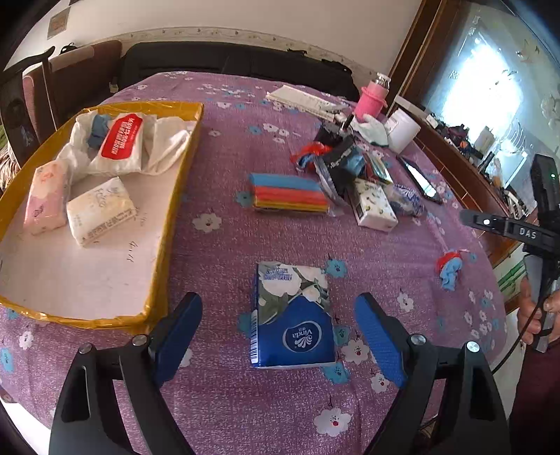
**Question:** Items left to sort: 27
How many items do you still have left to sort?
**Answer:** I have 27 items left to sort.

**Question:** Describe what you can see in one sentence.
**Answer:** A table with a purple floral cloth holds a yellow-rimmed white tray with a few packages in it, a dark blue packet in front of a dark gripper, and a cluster of assorted items farther back, with another gripper at the right edge.

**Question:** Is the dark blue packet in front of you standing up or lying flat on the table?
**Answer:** The dark blue packet is lying flat on the table.

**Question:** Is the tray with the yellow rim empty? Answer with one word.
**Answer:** No

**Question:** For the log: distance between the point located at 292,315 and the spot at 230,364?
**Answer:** Around 5.4 centimeters

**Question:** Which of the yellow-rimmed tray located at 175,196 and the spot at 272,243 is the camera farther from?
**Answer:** The spot at 272,243

